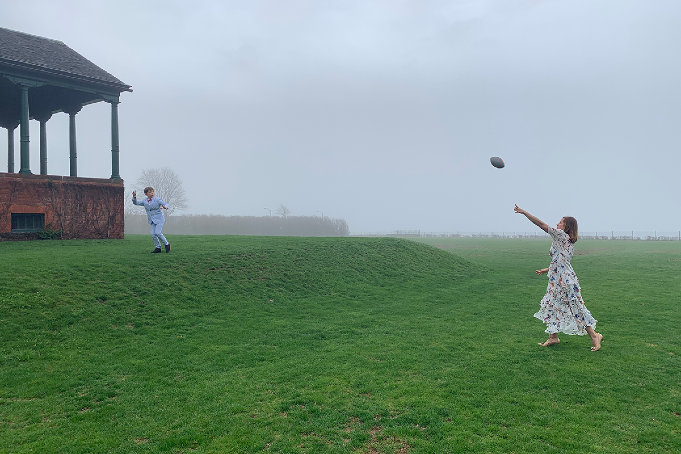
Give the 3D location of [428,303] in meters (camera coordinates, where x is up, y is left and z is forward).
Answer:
(-2.50, -2.87, 13.66)

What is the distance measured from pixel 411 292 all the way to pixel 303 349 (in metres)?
7.66

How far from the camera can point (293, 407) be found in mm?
5617

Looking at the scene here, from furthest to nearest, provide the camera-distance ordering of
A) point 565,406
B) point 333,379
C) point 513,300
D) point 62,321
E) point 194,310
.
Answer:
point 513,300 > point 194,310 > point 62,321 > point 333,379 > point 565,406

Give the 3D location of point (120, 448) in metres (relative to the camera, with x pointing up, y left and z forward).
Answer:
(-2.46, 2.44, 4.65)

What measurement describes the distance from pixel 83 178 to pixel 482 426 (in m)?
19.6

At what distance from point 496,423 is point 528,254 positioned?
33.1 metres

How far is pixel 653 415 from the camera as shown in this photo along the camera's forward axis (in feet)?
17.1

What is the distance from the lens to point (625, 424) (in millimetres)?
4977

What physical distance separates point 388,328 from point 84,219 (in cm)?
1528

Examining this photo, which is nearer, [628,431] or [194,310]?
[628,431]

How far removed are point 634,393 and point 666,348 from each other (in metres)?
3.24

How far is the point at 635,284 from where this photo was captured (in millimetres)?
17438

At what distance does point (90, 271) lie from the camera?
1157cm

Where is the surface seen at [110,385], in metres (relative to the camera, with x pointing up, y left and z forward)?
(-2.50, 3.63, 6.59)

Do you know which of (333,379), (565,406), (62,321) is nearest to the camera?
(565,406)

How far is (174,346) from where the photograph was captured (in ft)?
27.9

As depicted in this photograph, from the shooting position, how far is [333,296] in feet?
45.5

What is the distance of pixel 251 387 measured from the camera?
21.0 feet

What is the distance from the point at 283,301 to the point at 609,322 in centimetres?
880

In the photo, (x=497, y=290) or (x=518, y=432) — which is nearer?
(x=518, y=432)

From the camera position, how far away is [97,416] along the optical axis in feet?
18.0

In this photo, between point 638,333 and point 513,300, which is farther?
point 513,300
